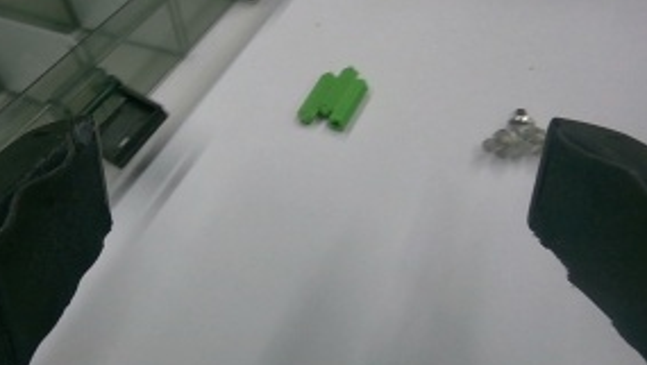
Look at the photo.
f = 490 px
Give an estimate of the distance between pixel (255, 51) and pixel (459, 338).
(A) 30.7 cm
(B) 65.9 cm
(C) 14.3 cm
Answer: (C)
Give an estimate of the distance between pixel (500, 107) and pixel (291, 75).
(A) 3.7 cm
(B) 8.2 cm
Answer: (B)
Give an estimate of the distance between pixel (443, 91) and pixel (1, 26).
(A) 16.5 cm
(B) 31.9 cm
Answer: (A)
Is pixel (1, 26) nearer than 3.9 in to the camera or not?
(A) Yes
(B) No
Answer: (B)
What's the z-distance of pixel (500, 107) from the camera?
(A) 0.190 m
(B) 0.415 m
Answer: (A)
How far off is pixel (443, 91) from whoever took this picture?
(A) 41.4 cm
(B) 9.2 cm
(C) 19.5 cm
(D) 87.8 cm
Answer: (C)
